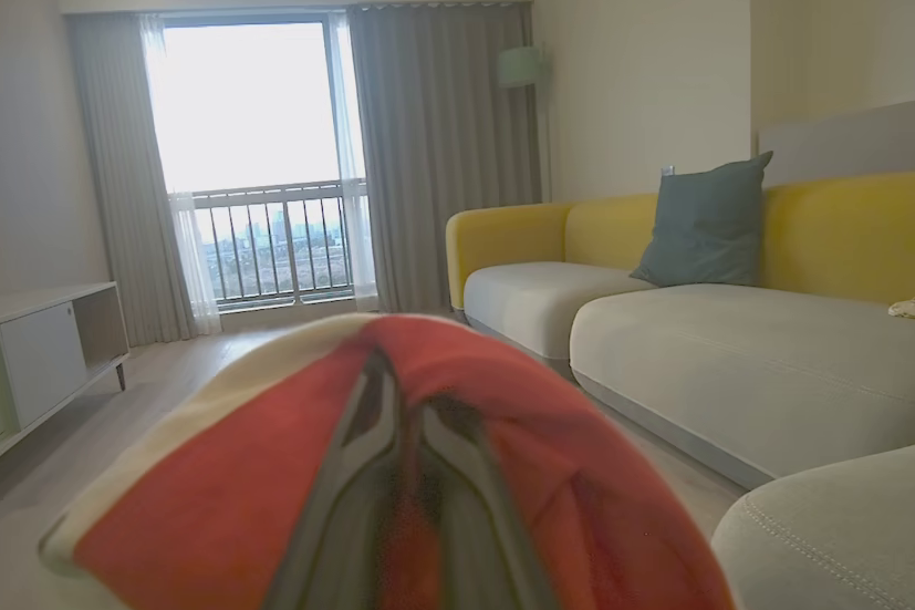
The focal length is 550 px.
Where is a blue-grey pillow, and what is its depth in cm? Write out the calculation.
Location: (706, 246)
Edge pixels: (656, 213), (763, 224)
Size in the image = √((763 − 656)² + (224 − 213)²) = 108 px
Actual size ≈ 38.0 cm
Distance from the camera = focal length × actual size ÷ size in the image = 550 × 38.0 ÷ 108 = 193.5 cm
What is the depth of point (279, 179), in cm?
367.8
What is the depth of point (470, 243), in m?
3.056
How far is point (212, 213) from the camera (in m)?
3.592
